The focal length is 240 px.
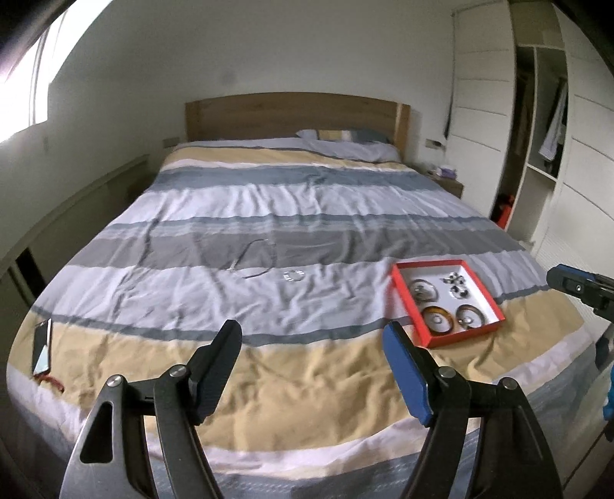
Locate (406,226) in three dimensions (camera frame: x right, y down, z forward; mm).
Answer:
(307, -114, 714)

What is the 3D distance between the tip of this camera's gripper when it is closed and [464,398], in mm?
91

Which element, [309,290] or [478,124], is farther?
[478,124]

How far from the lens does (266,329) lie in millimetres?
381

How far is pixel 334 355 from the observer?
1.123ft

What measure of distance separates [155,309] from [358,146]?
1.607 m

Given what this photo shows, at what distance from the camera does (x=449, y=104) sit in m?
1.574

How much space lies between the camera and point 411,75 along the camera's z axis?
4.684 feet

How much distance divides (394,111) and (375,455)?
2.126 m

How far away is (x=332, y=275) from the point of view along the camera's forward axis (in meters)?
0.504

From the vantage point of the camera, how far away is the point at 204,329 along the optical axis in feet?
1.207

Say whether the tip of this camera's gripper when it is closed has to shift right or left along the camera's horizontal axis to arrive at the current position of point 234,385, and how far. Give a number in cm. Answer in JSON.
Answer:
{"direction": "left", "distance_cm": 10.9}

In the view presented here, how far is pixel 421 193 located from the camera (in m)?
1.027

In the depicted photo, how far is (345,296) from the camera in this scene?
45.5cm

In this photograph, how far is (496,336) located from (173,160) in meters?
1.713

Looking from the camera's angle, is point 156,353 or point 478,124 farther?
point 478,124

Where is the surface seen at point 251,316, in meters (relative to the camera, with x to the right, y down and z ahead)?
(-0.105, 0.098, 0.402)

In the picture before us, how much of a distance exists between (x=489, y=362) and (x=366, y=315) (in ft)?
0.860

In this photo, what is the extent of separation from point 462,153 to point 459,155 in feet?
0.152

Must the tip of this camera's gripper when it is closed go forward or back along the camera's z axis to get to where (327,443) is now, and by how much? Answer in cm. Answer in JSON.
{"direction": "forward", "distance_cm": 9.9}

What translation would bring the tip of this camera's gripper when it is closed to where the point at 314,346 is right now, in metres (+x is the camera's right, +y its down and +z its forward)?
(0.005, 0.099, 0.227)

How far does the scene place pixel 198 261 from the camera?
51.2 cm

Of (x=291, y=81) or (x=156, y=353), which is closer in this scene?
(x=156, y=353)

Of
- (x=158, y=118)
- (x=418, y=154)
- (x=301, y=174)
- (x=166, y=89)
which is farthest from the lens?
(x=418, y=154)

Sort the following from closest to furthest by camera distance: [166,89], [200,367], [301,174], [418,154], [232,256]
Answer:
1. [200,367]
2. [232,256]
3. [301,174]
4. [166,89]
5. [418,154]

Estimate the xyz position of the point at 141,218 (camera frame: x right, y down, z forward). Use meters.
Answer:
(-0.609, -0.154, 0.681)

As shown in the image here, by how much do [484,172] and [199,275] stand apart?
6.546 feet
